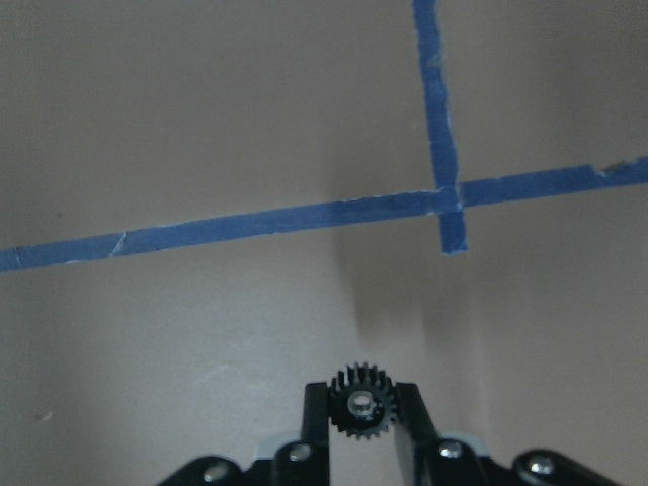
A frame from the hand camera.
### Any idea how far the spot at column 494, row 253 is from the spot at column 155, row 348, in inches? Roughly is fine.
6 in

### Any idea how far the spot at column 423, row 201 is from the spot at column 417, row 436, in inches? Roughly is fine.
4 in

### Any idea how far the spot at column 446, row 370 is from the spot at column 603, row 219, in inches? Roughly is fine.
3 in

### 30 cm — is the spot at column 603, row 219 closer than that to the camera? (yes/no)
yes

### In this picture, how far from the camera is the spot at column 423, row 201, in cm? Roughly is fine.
19 cm

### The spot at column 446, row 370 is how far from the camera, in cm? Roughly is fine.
19 cm

